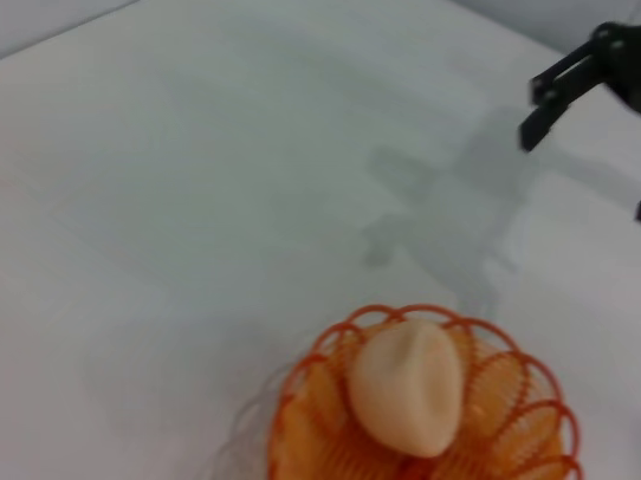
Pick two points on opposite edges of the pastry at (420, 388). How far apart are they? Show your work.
Actual size ≈ 5.2 cm
Opposite edges: (348, 388), (463, 388)
Size in the image = 463 − 348 = 115 px
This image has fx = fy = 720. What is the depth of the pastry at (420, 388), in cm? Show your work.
Distance from the camera = focal length × actual size / size in the image = 720 × 5.2 / 115 = 32.6 cm
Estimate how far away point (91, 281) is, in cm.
39.6
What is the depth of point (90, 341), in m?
0.37
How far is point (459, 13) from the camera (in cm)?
84.0
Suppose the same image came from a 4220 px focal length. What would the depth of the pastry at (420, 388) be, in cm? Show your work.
Distance from the camera = focal length × actual size / size in the image = 4220 × 5.2 / 115 = 190.8 cm
